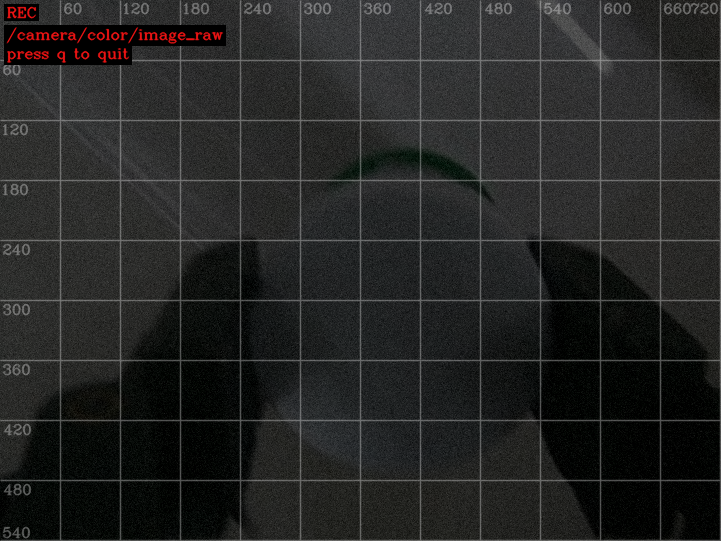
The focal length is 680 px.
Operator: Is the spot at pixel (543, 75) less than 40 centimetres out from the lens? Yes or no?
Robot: yes
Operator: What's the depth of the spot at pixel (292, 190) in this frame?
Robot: approximately 19.8 centimetres
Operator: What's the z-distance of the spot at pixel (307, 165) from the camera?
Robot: approximately 19.6 centimetres
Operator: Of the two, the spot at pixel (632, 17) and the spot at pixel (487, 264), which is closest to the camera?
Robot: the spot at pixel (487, 264)
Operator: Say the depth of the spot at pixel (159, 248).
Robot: approximately 19.8 centimetres
